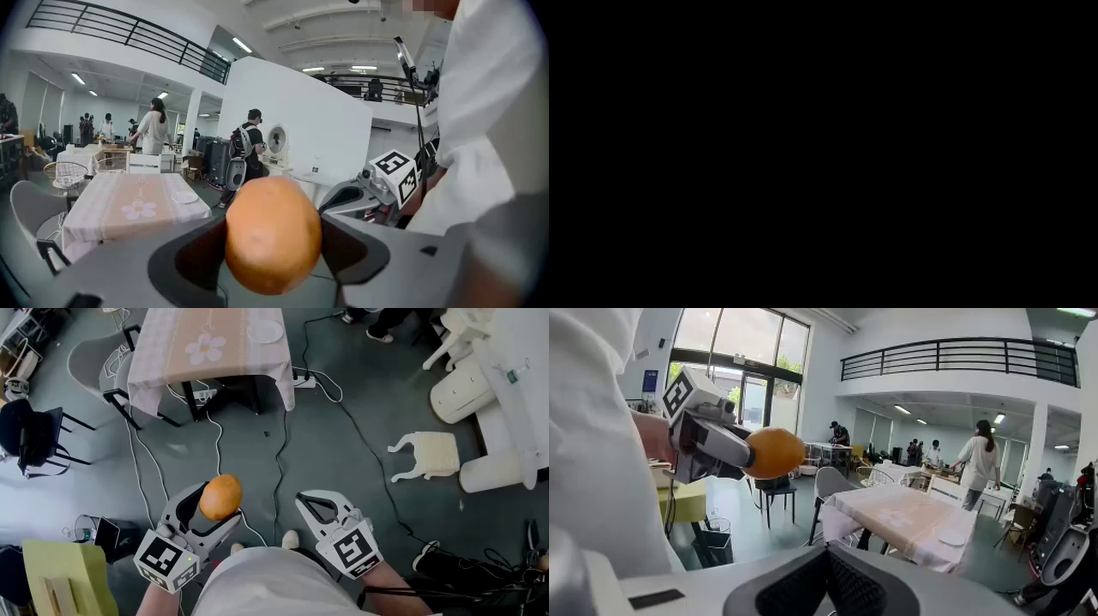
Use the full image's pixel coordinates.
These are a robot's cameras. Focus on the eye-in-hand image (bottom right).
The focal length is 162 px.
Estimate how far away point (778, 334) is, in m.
3.80
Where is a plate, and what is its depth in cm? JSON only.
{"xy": [958, 541], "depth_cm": 56.5}
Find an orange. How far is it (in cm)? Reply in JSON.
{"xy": [774, 453], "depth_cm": 18.5}
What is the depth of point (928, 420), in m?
6.07
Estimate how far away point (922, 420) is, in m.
6.05
